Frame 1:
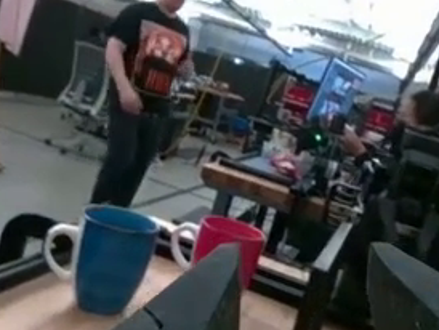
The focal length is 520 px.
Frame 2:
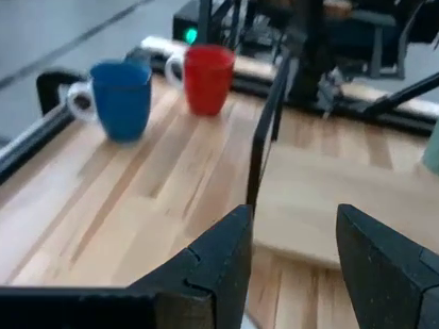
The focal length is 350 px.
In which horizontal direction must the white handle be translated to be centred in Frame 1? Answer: Right
